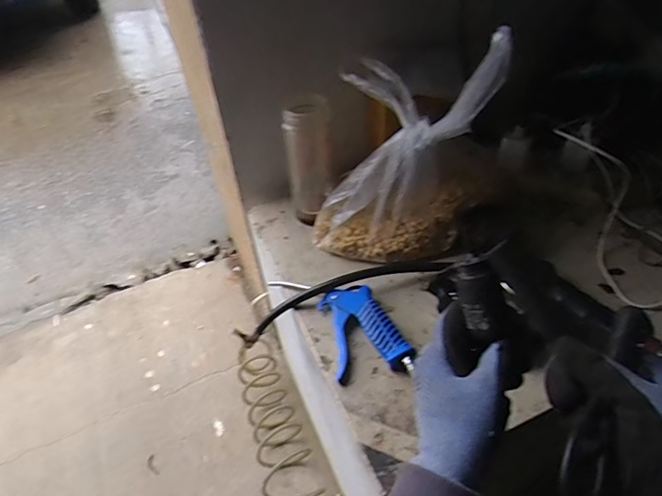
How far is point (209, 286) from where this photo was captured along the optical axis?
1161mm

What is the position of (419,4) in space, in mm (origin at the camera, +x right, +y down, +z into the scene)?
(126, -347, 651)

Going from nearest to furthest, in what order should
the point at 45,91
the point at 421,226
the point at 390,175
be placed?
1. the point at 390,175
2. the point at 421,226
3. the point at 45,91

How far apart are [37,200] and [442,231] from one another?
1.450 metres

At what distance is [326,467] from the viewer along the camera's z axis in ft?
2.740

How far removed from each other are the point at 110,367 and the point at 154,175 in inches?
30.25

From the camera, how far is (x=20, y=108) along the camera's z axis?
6.270 feet

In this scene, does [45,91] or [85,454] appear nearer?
[85,454]

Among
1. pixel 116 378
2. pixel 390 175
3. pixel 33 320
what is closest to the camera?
pixel 390 175

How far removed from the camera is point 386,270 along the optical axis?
0.584 meters

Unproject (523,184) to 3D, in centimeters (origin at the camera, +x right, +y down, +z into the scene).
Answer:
(26.8, -8.8, 63.7)

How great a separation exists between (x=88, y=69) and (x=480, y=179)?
2130 millimetres

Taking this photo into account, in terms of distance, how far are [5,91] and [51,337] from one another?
5.076 ft

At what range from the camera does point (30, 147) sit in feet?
5.660

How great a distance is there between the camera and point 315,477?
0.828m

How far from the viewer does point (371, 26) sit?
2.464 feet

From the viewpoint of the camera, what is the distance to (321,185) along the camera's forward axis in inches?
25.53

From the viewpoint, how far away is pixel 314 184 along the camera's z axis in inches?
25.48

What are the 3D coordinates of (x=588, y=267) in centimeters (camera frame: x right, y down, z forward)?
(31.0, 2.3, 55.1)

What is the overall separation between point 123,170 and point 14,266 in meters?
0.471

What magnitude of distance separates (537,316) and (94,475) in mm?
874

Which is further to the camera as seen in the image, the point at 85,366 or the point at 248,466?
the point at 85,366

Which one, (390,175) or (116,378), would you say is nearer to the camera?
(390,175)
